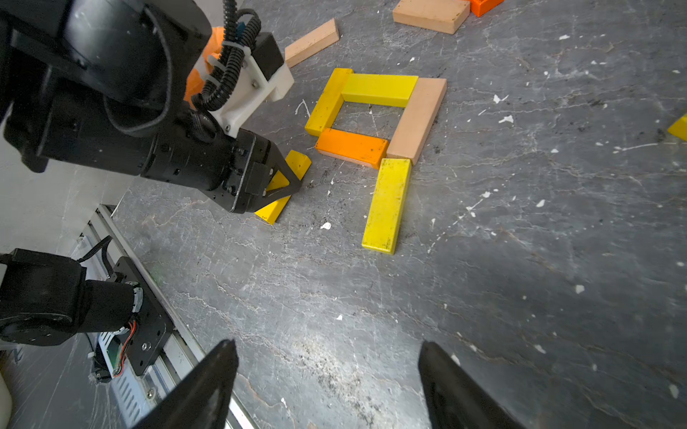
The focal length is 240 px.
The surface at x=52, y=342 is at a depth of 277 mm.
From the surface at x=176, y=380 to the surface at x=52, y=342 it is 143 mm.
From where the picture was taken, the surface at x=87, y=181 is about 508 mm away.
